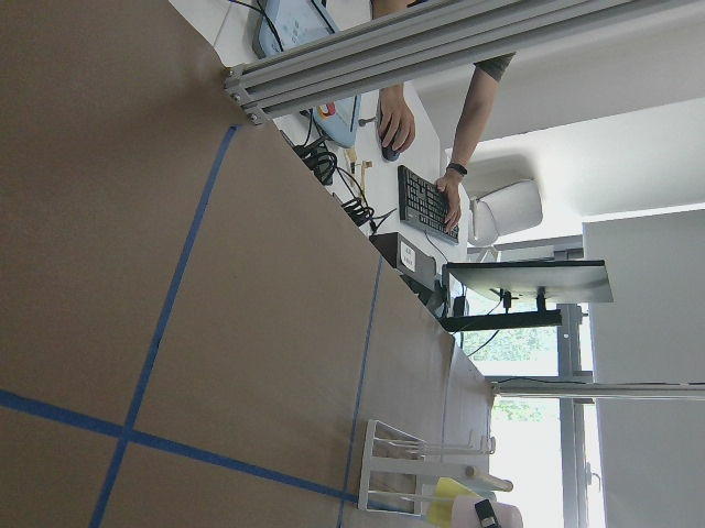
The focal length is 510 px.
(1) The surface at (628, 468) and the surface at (187, 292): which one is nearer to the camera? Reply in plain English.
Solution: The surface at (187, 292) is closer to the camera.
(2) I'm trying to figure out how much farther back the surface at (555, 276) is than the surface at (14, 193). Any idea? Reply in plain English.
Solution: It's 71.6 cm deeper.
(3) From the camera, how far is the surface at (501, 138)? Reply in plain English.
Solution: 233.5 cm from the camera.
